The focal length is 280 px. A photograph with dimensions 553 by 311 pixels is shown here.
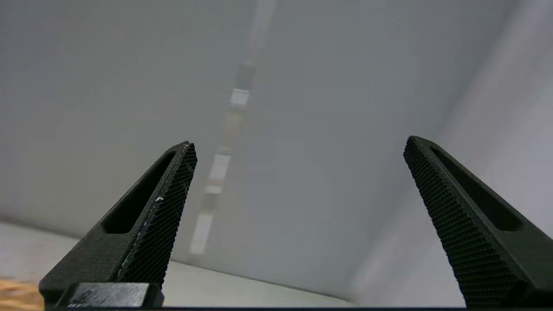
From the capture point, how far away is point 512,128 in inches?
19.04

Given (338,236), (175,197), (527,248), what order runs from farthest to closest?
(338,236), (175,197), (527,248)

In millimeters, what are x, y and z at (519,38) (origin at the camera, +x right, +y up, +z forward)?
(397, 200, 461)

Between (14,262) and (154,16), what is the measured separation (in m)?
0.530

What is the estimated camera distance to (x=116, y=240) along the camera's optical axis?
0.242ft

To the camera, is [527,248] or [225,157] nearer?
[527,248]

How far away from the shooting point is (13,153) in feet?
1.757

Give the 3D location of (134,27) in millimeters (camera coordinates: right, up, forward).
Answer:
(-229, 208, 443)

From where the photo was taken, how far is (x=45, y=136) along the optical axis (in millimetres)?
521

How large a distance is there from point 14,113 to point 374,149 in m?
0.663

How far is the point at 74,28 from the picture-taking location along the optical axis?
44.3 cm

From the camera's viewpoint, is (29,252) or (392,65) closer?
(392,65)

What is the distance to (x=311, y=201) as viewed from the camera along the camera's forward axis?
0.590 m

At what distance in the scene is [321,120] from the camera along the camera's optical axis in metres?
0.515

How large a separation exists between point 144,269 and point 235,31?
0.441 meters

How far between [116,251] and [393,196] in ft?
1.953

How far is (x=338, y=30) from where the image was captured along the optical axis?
1.488ft

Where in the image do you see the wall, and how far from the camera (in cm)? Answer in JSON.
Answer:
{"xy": [298, 145], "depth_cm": 53.5}
